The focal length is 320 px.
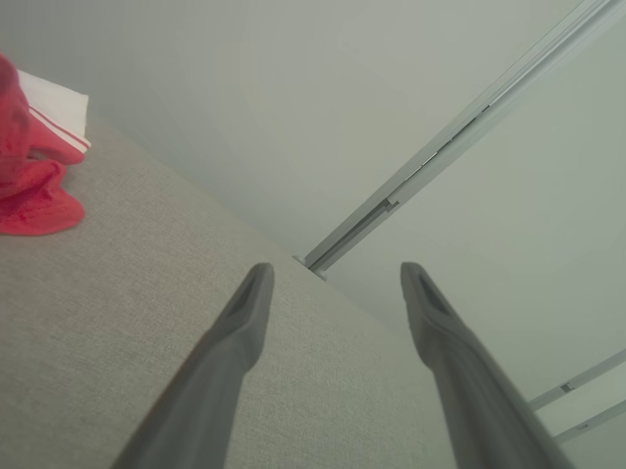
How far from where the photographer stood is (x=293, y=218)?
73.2cm

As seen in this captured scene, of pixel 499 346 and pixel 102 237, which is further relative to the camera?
pixel 499 346

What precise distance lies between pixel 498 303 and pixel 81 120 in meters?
0.97

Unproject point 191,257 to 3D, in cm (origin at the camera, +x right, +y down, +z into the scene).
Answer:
(-11.2, 2.2, 30.6)

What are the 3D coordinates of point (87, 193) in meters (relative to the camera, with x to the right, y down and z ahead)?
(-0.181, -0.032, 0.271)

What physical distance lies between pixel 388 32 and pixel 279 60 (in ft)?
0.66

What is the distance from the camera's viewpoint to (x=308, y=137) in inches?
25.56

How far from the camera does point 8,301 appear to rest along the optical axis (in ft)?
0.58

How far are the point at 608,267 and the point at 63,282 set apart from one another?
3.766ft

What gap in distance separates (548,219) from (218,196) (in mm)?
786

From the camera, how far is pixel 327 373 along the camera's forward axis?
32.2 centimetres

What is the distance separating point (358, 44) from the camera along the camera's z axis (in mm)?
575

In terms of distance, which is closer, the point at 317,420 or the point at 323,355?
the point at 317,420

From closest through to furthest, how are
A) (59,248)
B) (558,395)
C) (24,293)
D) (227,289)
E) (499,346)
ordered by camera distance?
1. (24,293)
2. (59,248)
3. (227,289)
4. (499,346)
5. (558,395)

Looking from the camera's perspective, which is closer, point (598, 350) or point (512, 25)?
point (512, 25)

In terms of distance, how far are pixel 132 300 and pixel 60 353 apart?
0.06 metres

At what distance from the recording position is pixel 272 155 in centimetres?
66.4

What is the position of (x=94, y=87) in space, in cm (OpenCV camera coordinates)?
(-38.8, -26.2, 60.3)

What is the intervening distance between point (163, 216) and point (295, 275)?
0.598 feet

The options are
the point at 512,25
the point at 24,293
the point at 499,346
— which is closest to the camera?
the point at 24,293

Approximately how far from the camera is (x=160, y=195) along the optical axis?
0.34 metres

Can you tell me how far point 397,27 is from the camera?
0.56 meters

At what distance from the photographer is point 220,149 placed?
2.160 feet
